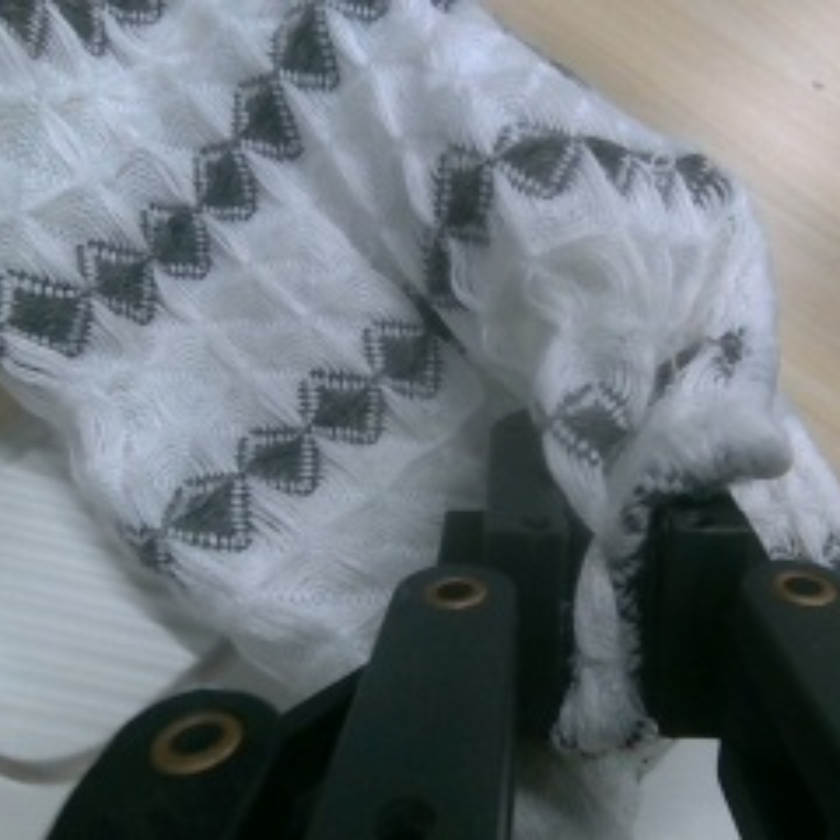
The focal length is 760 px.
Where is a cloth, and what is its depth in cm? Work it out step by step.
Pixel: (292, 236)
Opposite edges: (102, 517), (552, 66)
Size in pixels = sqrt((552 - 102)^2 + (517 - 66)^2) = 637 px
Physical size ≈ 7.8 cm
Distance from the camera = focal length * physical size / size in pixels = 760 * 7.8 / 637 = 9.3 cm
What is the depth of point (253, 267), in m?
0.099
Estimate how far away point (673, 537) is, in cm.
7.6
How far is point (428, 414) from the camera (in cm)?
9.8
